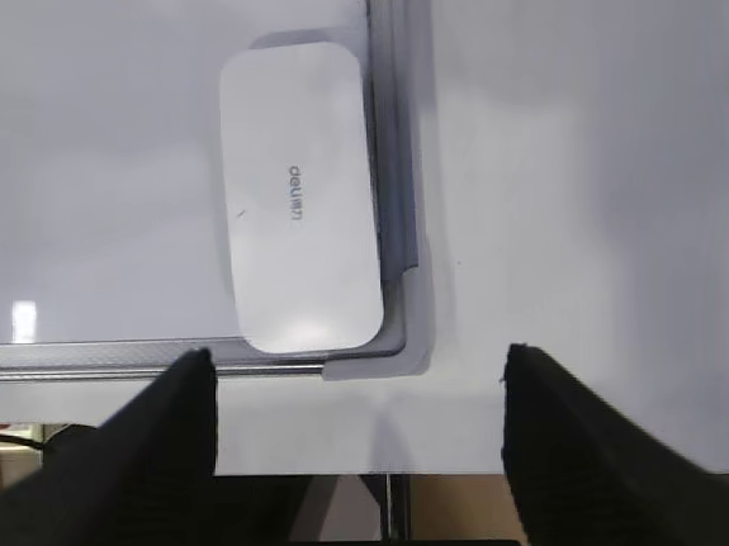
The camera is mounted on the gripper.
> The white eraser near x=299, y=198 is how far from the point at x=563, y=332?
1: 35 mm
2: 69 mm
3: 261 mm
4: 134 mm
4: 134 mm
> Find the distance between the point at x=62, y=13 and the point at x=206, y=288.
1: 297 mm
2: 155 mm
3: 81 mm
2: 155 mm
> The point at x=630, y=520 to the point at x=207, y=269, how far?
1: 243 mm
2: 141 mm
1: 243 mm
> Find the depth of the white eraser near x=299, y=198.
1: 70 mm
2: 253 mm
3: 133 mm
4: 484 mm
2: 253 mm
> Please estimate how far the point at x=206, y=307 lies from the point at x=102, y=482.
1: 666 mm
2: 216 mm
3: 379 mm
2: 216 mm
